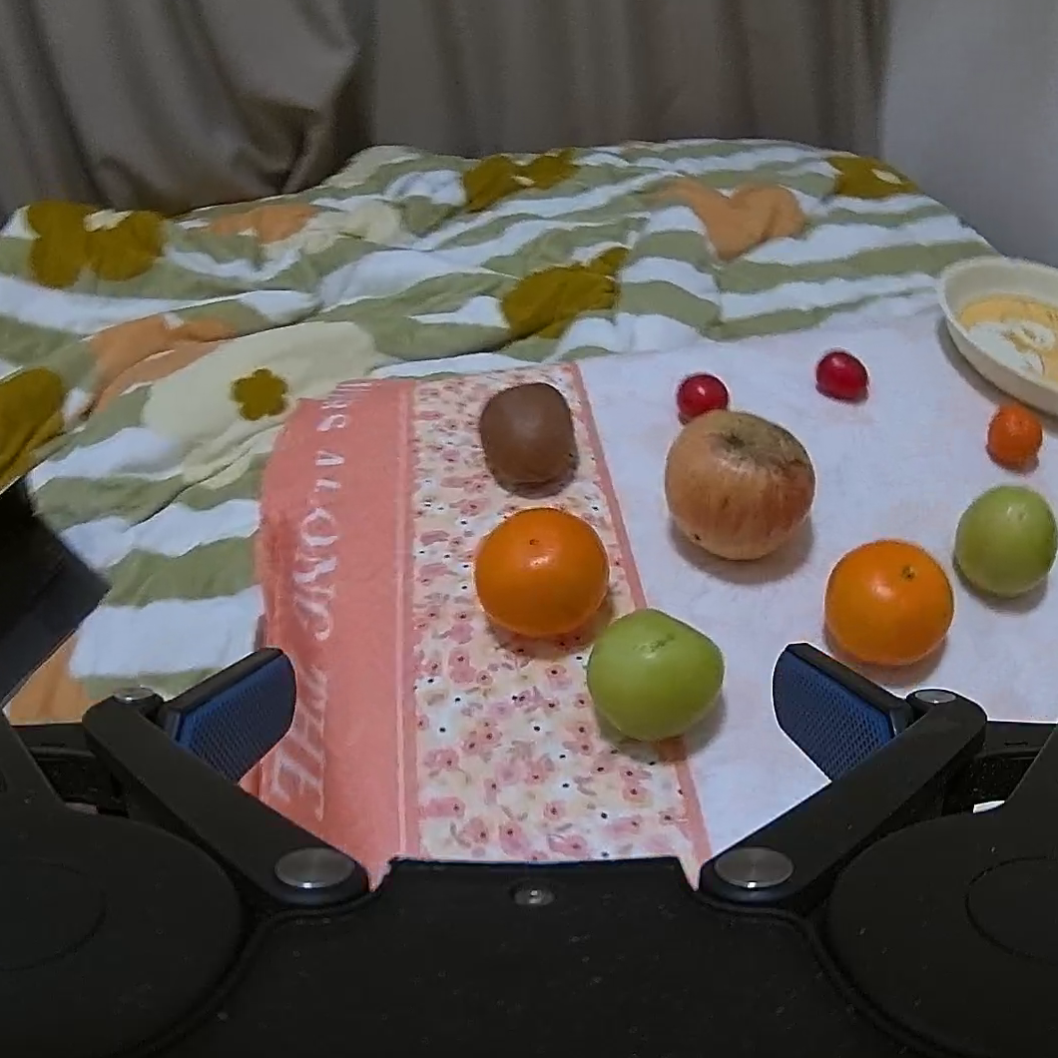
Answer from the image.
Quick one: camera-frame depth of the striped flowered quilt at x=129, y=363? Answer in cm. around 86.1 cm
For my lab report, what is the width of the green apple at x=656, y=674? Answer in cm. around 5.1 cm
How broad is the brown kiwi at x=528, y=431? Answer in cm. around 5.0 cm
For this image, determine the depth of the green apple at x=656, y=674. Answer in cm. around 26.8 cm
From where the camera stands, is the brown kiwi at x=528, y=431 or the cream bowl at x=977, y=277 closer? the brown kiwi
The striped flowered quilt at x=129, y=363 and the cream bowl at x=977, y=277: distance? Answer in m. around 0.952 m
